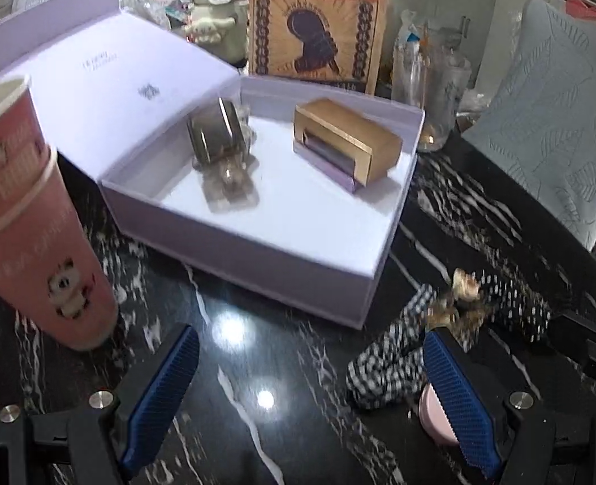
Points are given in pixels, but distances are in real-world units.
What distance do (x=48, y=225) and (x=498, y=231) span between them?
35.0cm

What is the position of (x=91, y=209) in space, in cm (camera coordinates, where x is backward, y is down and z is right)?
(-30.8, -3.3, -21.1)

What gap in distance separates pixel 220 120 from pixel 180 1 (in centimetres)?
72.1

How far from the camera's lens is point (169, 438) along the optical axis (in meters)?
0.179

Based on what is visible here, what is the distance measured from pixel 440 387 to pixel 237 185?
0.258 m

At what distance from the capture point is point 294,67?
1.215 ft

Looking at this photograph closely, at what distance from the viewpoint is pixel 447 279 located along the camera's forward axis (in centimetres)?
25.7

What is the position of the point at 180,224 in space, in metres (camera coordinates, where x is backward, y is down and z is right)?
(-0.234, -0.012, -0.083)

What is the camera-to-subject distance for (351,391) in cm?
20.2

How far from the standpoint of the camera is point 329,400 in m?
0.199

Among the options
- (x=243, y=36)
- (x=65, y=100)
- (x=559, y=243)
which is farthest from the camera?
(x=243, y=36)

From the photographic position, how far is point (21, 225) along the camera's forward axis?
0.124 meters

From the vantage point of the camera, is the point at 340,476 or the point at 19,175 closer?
the point at 19,175

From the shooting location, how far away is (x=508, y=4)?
1.129 meters

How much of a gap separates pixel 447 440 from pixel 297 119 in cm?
29.7

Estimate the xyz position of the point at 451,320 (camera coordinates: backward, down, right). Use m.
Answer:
(-0.211, 0.052, 0.102)

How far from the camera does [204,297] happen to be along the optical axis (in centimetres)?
24.7

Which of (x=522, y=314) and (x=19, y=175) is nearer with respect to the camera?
(x=19, y=175)

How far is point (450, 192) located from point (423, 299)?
154 millimetres

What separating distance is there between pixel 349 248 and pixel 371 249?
18mm

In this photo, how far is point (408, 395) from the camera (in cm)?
19.9

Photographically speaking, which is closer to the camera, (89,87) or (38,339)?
(38,339)

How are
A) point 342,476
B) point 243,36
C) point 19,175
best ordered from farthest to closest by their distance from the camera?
point 243,36, point 342,476, point 19,175
